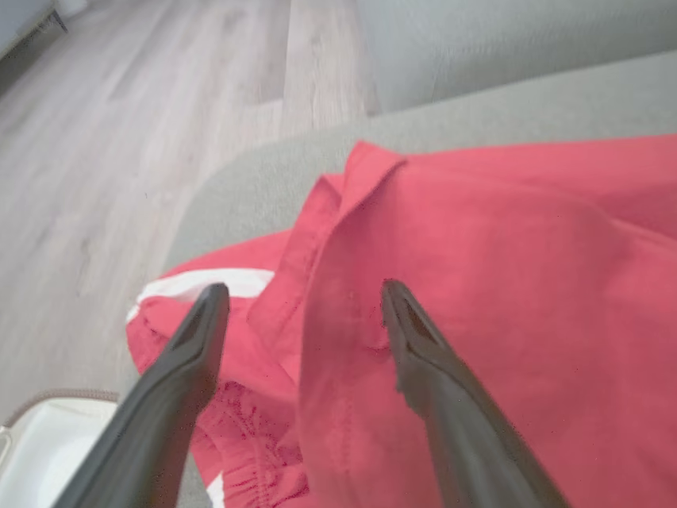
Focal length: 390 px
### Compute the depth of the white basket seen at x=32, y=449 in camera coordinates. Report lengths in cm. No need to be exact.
47

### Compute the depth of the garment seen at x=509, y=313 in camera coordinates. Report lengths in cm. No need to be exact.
10

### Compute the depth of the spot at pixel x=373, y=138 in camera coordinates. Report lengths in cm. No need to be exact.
32

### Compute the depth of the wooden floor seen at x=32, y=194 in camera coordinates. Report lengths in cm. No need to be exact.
110

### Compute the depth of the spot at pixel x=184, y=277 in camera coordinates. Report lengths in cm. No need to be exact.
20

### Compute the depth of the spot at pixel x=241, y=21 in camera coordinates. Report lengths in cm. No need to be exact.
160

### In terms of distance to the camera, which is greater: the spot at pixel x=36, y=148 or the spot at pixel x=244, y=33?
spot at pixel x=244, y=33

